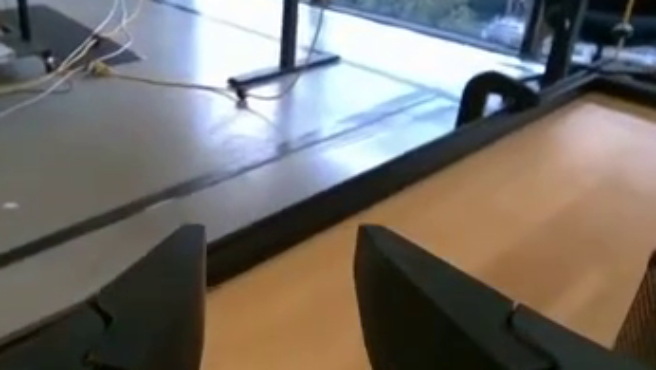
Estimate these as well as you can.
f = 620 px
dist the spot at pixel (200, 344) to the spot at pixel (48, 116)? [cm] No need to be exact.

279 centimetres

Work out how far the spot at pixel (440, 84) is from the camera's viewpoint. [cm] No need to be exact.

339 centimetres

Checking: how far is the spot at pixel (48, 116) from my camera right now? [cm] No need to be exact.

258 centimetres

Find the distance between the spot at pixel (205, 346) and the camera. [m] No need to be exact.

0.35 metres

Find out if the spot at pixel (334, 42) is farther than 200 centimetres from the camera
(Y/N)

Y

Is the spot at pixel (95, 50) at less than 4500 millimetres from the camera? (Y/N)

Y

